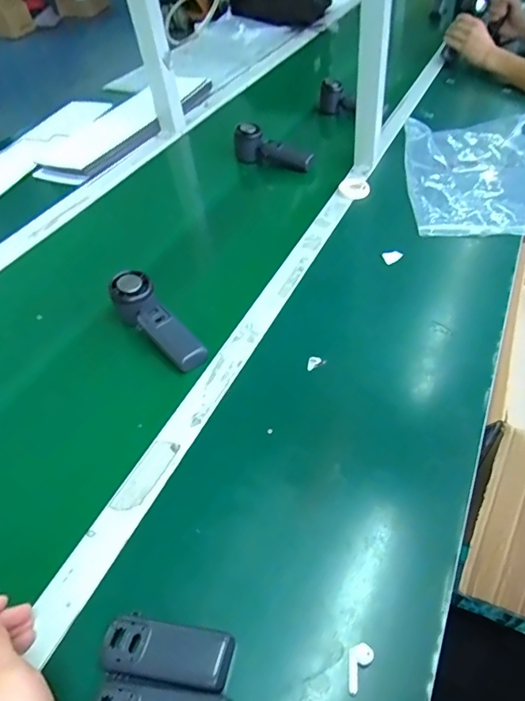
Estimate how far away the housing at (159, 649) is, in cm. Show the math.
Endpoints: (103, 640), (230, 665)
True span ≈ 10.5 cm
Span in the image = √((230 - 103)² + (665 - 640)²) = 129 px
Focal length ≈ 470 px
Depth = focal length × true span / span in the image = 470 × 10.5 / 129 = 38.3 cm
